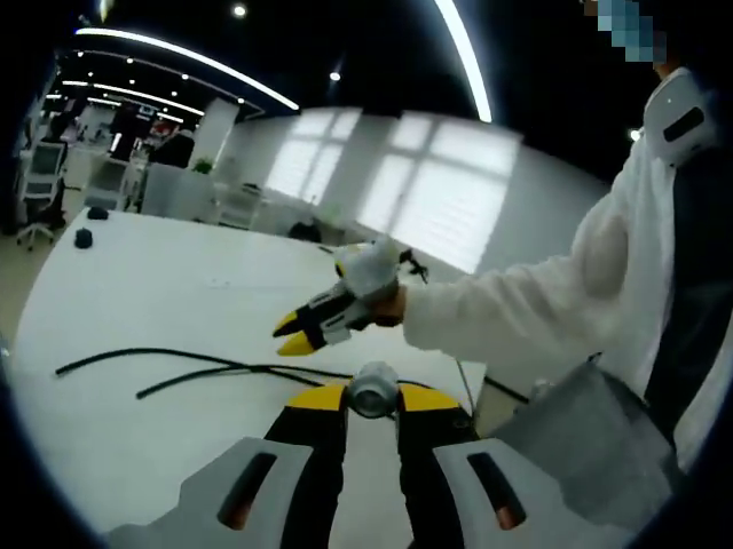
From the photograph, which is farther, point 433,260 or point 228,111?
point 228,111

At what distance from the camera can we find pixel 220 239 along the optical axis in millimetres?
808

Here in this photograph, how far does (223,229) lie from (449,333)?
1067mm

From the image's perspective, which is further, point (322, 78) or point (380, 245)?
point (322, 78)

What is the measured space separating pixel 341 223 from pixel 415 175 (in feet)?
3.531

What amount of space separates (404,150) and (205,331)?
288.1cm

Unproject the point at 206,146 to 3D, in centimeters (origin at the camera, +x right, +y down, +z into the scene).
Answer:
(-353.9, -281.3, 383.8)

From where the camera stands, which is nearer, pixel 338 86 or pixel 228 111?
pixel 338 86

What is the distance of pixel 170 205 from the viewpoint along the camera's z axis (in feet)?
3.053

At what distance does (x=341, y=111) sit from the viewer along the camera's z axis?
10.163 ft

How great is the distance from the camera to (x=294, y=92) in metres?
3.193

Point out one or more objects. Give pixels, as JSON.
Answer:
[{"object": "cable gland", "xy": [375, 386]}]

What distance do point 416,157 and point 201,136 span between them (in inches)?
179.60

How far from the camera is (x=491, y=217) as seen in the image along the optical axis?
2145 millimetres

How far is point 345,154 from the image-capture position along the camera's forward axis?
304.1 cm

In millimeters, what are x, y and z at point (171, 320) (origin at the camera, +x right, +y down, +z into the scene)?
(-330, 75, 299)

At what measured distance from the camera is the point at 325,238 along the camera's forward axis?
2.648 metres

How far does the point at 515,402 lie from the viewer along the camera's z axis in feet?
6.492
